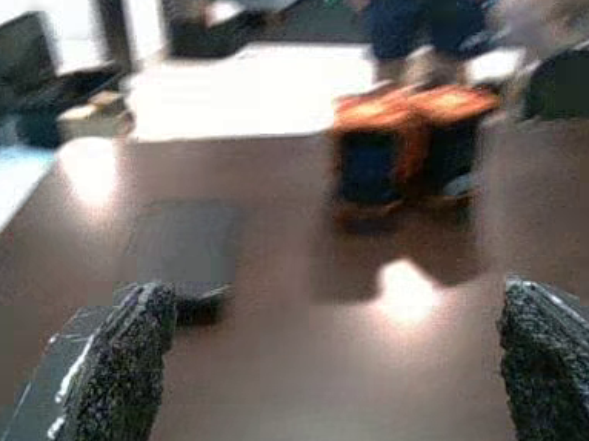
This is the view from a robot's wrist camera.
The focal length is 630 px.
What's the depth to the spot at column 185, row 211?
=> around 54.6 centimeters
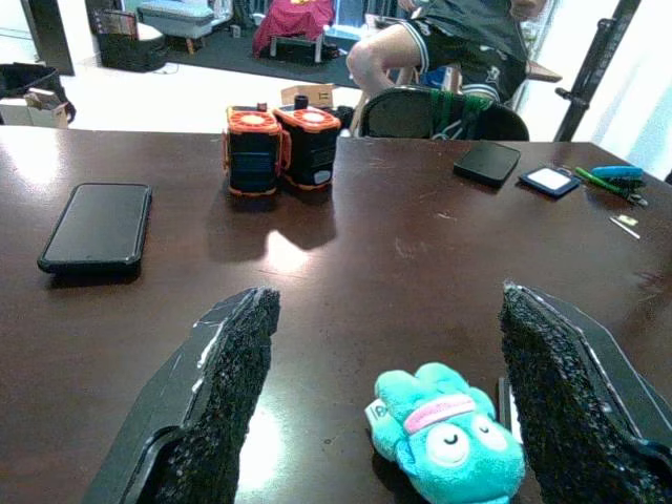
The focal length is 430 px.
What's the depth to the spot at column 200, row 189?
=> around 51.3 centimeters
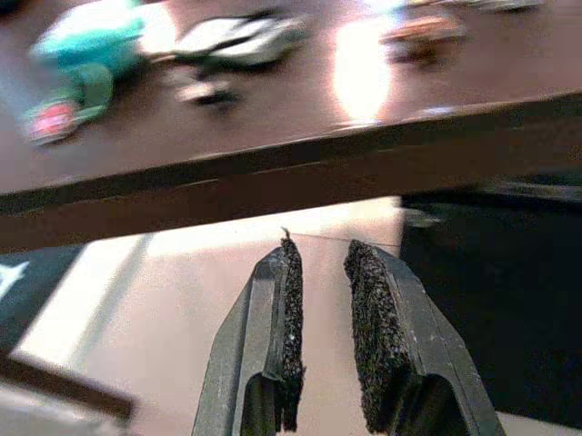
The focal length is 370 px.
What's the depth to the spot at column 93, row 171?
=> around 22.4 centimeters
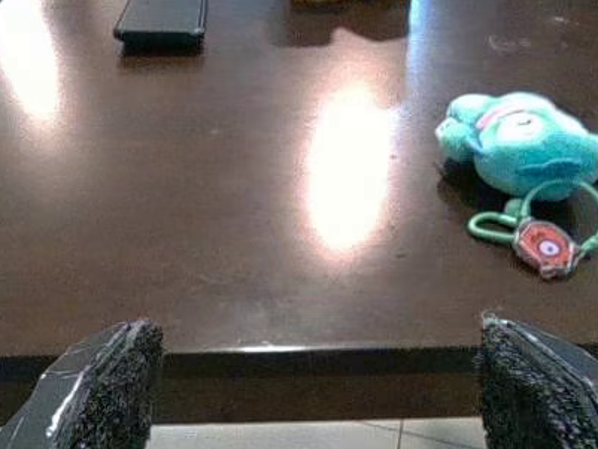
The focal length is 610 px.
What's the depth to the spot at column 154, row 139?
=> around 40.9 centimeters
